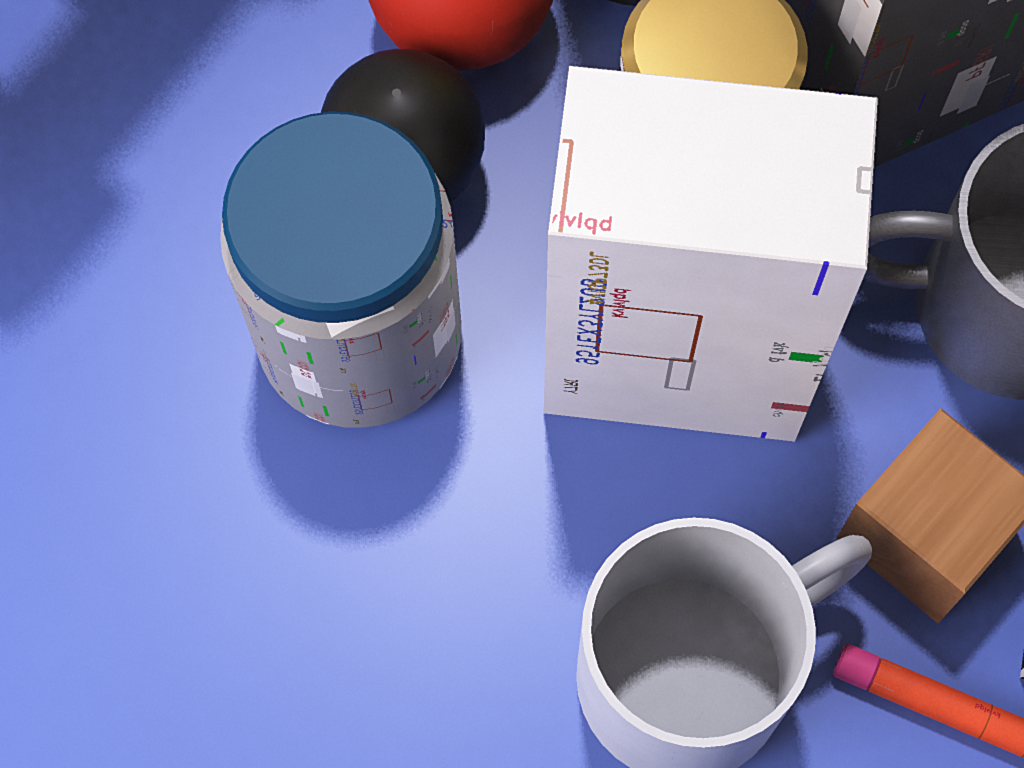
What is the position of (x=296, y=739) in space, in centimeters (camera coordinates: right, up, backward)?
(-8.0, -13.3, -71.3)

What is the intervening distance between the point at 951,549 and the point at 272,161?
278mm

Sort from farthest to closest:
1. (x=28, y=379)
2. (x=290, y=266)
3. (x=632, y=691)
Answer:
(x=28, y=379)
(x=632, y=691)
(x=290, y=266)

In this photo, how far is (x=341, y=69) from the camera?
810 mm

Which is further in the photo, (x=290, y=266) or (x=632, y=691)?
(x=632, y=691)

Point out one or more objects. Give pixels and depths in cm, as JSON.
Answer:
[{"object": "box", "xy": [702, 249], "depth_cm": 59.4}]

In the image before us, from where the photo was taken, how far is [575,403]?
74.0 centimetres

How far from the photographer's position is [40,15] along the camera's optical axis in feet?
2.691

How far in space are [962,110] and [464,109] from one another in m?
0.206

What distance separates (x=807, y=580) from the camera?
0.662m

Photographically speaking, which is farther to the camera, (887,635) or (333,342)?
(887,635)

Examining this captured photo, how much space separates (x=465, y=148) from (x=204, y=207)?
0.119m

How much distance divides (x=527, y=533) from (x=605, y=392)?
0.210 feet

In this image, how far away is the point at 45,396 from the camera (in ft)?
2.494

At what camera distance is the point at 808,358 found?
2.188 feet

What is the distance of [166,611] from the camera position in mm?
730

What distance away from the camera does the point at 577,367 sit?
703 millimetres

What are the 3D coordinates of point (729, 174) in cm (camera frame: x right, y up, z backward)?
(6.9, 6.6, -60.2)
